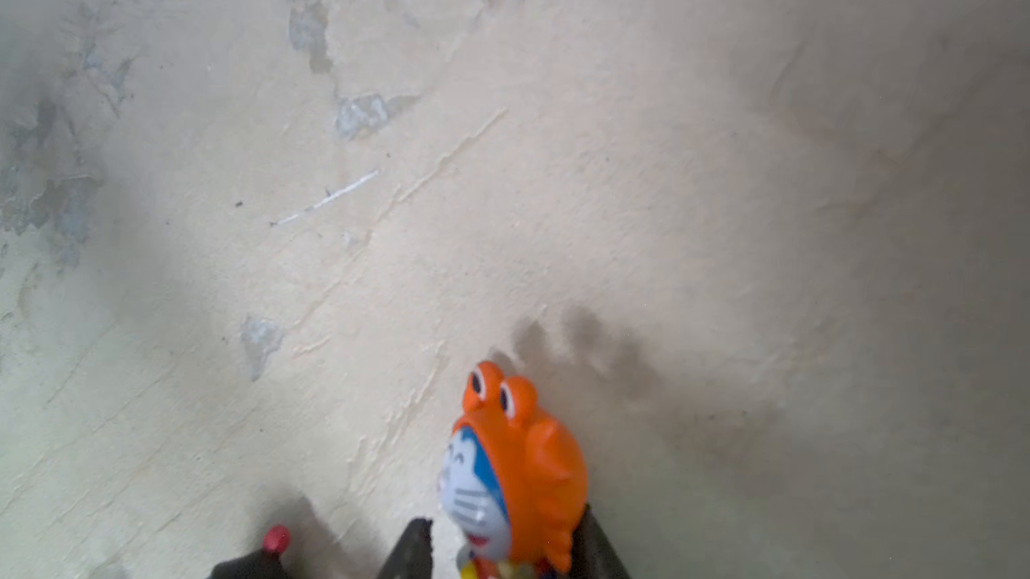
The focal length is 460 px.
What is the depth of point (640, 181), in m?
0.102
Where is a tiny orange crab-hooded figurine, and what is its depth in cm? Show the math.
Position in the image: (511, 483)
Edges: (441, 504), (572, 536)
Span in pixels = √((572 − 441)² + (536 − 504)²) = 135 px
Real span ≈ 2.4 cm
Distance = focal length × real span / span in pixels = 460 × 2.4 / 135 = 8.2 cm
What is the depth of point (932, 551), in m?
0.078
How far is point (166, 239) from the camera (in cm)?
15.7
